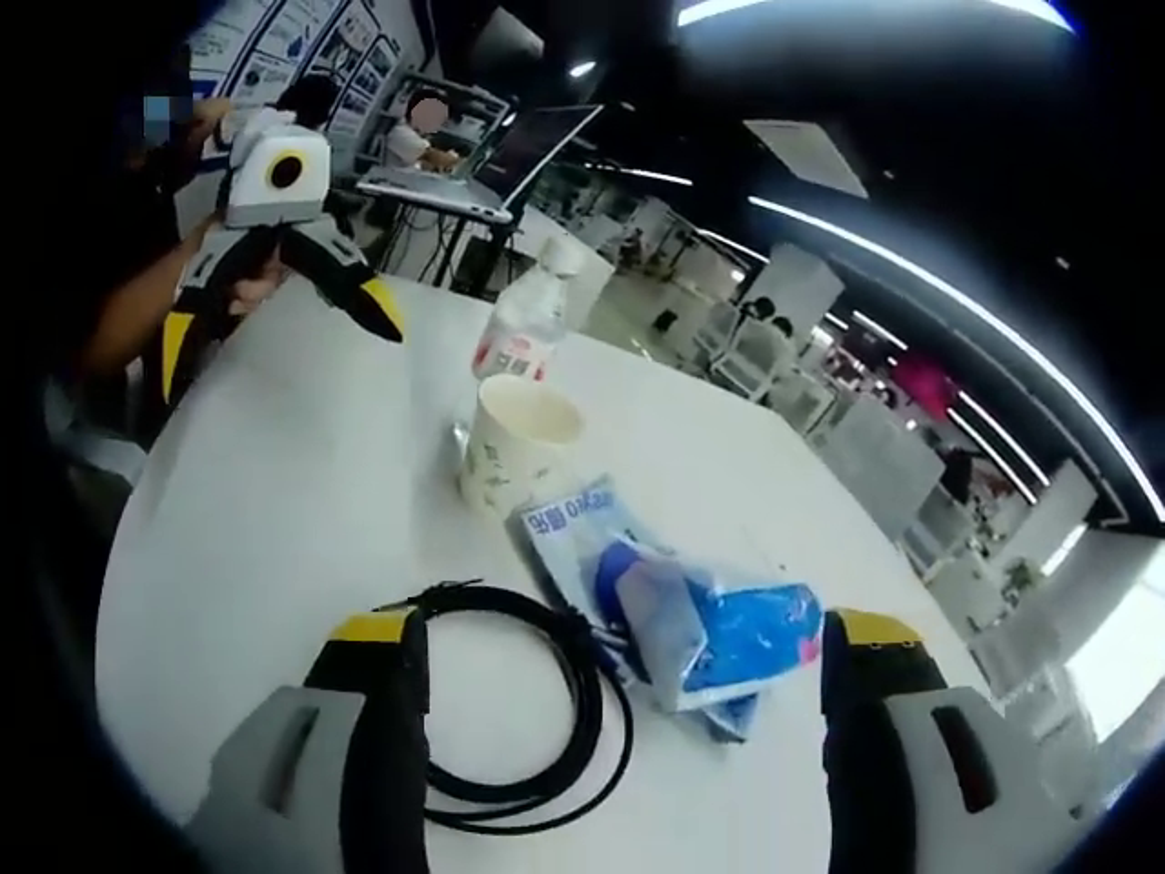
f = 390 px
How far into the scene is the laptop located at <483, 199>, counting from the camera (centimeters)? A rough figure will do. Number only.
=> 53
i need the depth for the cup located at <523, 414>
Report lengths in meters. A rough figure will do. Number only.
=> 0.26
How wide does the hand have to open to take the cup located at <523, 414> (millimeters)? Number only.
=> 62
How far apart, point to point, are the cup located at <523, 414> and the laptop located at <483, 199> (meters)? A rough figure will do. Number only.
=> 0.50
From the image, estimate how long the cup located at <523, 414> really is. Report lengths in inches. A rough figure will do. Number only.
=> 4
